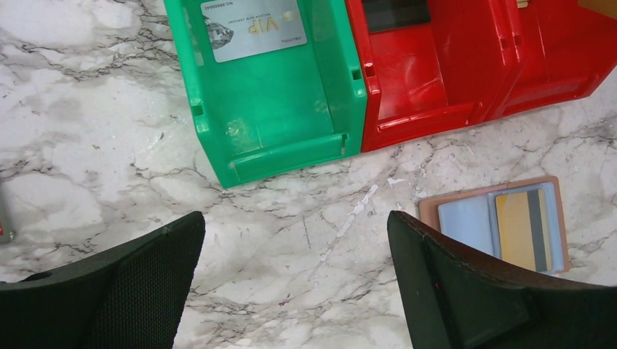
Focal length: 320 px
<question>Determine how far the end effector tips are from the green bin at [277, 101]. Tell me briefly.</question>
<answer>About 17.0 cm from the green bin.</answer>
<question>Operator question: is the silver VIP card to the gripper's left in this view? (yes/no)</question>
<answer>Yes.</answer>
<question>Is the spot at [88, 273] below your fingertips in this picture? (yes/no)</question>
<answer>Yes.</answer>
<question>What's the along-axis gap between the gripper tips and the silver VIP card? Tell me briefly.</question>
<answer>The silver VIP card is 21.0 cm ahead.</answer>
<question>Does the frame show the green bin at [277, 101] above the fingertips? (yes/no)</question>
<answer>Yes.</answer>
